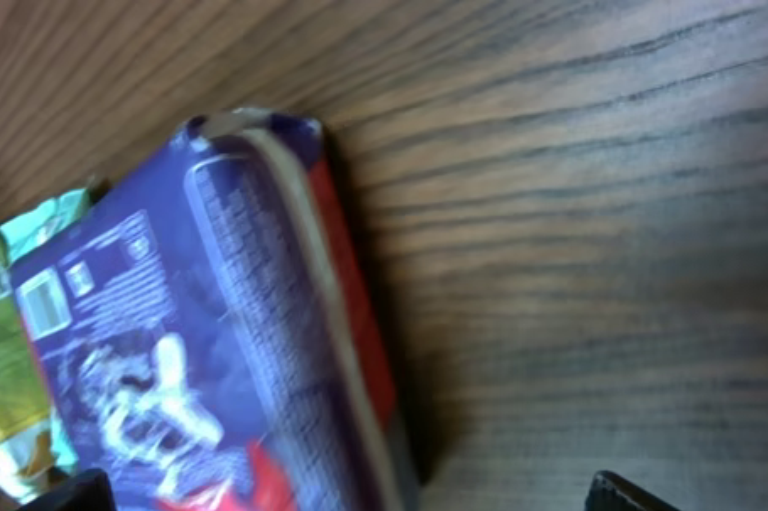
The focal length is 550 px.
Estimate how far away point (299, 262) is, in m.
0.13
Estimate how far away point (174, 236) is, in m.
0.13
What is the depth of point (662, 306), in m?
0.12
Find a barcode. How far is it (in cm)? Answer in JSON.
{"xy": [41, 297], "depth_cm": 17.6}
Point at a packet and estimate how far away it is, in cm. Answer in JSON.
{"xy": [191, 295], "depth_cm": 13.0}
